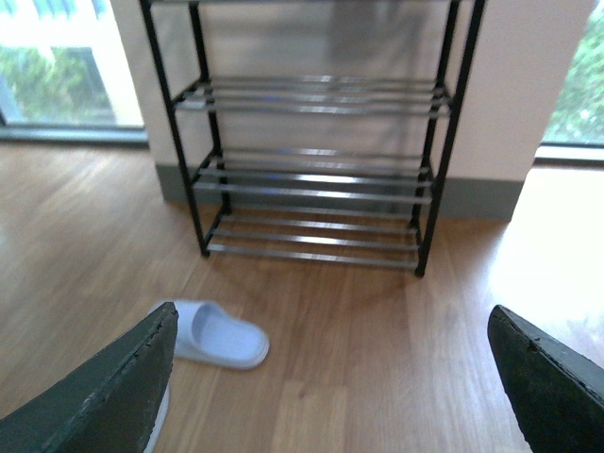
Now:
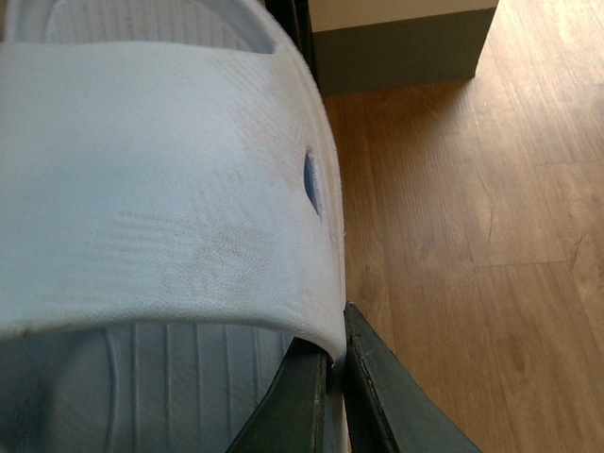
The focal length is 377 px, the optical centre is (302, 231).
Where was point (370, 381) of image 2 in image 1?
on the gripper
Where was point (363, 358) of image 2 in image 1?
on the gripper
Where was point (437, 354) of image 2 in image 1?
out of view
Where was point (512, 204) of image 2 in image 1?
hidden
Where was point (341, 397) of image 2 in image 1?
on the gripper
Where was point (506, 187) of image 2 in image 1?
hidden
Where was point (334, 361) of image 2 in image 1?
on the gripper
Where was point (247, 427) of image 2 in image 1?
on the gripper
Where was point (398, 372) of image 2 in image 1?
on the gripper
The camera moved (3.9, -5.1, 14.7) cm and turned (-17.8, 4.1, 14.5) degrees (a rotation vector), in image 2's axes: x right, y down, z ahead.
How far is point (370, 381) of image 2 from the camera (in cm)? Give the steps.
Match in image 1: it moves with the camera, so can't triangulate
Estimated depth ≈ 7.0 cm
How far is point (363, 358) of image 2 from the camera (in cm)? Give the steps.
Match in image 1: it moves with the camera, so can't triangulate
Estimated depth ≈ 7.5 cm
